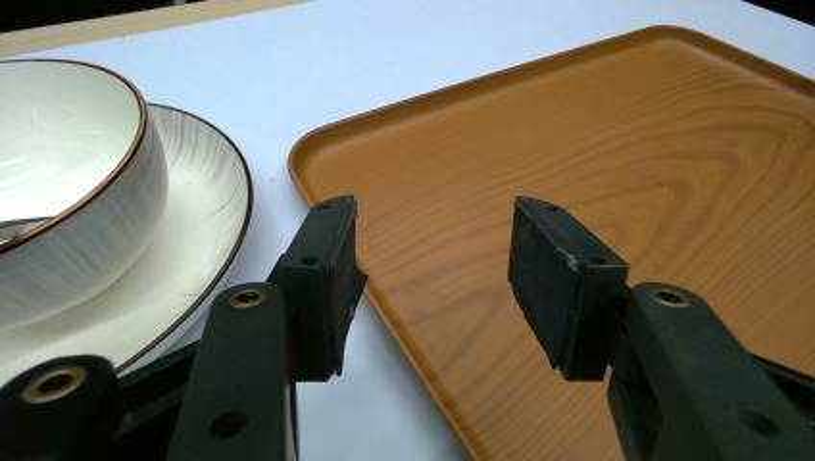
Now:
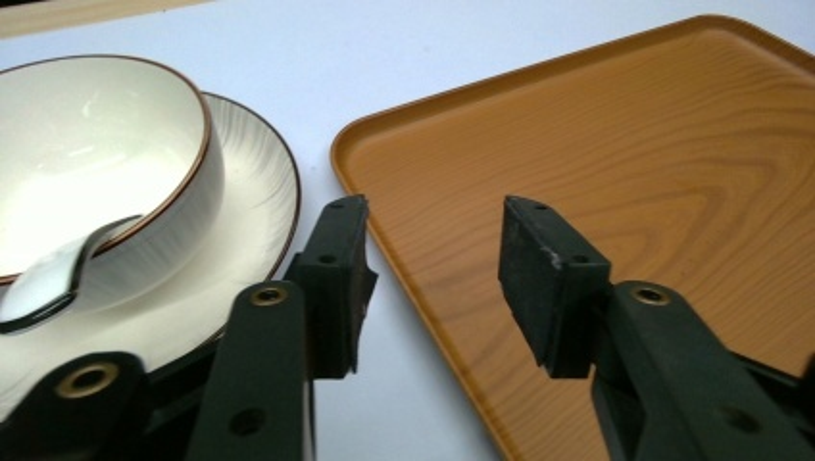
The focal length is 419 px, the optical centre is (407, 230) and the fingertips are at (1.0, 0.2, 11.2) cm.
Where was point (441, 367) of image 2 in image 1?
[406, 374]
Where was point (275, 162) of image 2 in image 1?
[228, 170]
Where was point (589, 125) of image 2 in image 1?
[553, 127]
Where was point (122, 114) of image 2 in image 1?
[62, 122]
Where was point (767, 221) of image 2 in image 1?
[736, 211]
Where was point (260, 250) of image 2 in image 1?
[209, 261]
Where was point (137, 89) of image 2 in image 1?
[76, 95]
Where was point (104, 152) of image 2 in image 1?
[39, 162]
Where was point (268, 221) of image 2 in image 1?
[218, 232]
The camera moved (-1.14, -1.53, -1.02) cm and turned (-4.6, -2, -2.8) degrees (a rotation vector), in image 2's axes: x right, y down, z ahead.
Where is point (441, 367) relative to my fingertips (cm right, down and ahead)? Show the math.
In image 1: (406, 374)
Lens distortion: small
Without the rotation = (406, 374) rotated by (4.6, 2, 2.8) degrees = (414, 337)
Disparity in y = 337 - 367 = -30 px
Pixels from centre = 337 - 230 = 107 px
Depth = (focal length * move down - pixels from centre * move ahead) / disparity = (419 * (-1.53) - 107 * (-1.02)) / (-30) = (-641.07 - (-109.14)) / (-30) = -531.93 / (-30) = 17.7 cm
Right of the camera = (x - centre x) * depth / focal length = (441 - 407) * 17.7 / 419 = 1.4 cm
Down from the camera = (y - centre y) * depth / focal length = (367 - 230) * 17.7 / 419 = 5.8 cm
Offset = (right, down, depth) - fingertips = (1.4, 5.8, 17.7) - (1.0, 0.2, 11.2) = (0.4, 5.6, 6.5) cm
Is that point where the fingertips would close? no
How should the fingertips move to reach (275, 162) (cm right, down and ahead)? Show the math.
In image 1: (228, 170)
Lens distortion: small
Without the rotation = (228, 170) rotated by (4.6, 2, 2.8) degrees = (246, 128)
Disparity in y = 128 - 162 = -34 px
Pixels from centre = 128 - 230 = -102 px
Depth = (focal length * move down - pixels from centre * move ahead) / disparity = (419 * (-1.53) - (-102) * (-1.02)) / (-34) = (-641.07 - 104.04) / (-34) = -745.11 / (-34) = 21.9 cm
Right of the camera = (x - centre x) * depth / focal length = (275 - 407) * 21.9 / 419 = -6.9 cm
Down from the camera = (y - centre y) * depth / focal length = (162 - 230) * 21.9 / 419 = -3.6 cm
Offset = (right, down, depth) - fingertips = (-6.9, -3.6, 21.9) - (1.0, 0.2, 11.2) = (-7.9, -3.8, 10.7) cm
Is that point where the fingertips would close? no
